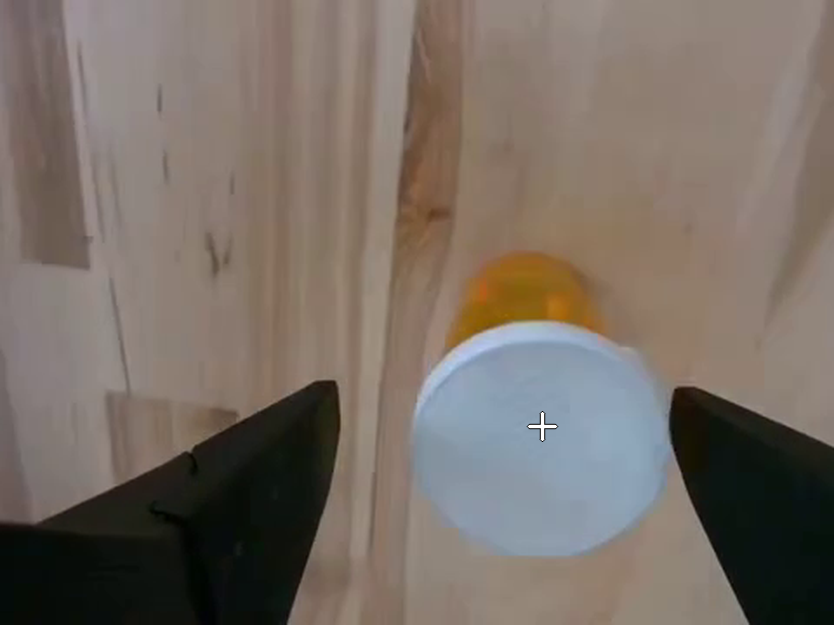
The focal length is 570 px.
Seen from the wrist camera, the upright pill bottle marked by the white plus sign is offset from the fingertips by 0.4 centimeters to the right.
